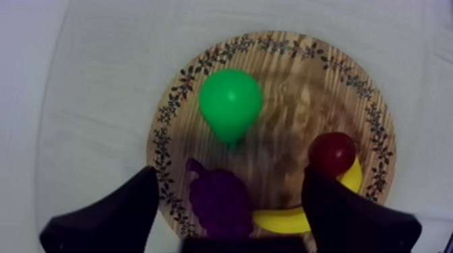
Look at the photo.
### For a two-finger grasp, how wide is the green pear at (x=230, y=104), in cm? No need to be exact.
7 cm

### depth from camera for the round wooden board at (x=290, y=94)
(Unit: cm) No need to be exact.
32 cm

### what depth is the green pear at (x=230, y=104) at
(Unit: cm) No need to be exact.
27 cm

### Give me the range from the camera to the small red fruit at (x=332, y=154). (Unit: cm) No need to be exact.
28 cm

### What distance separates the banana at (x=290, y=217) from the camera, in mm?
300 mm

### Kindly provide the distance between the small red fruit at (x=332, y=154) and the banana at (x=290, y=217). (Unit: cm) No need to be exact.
9 cm

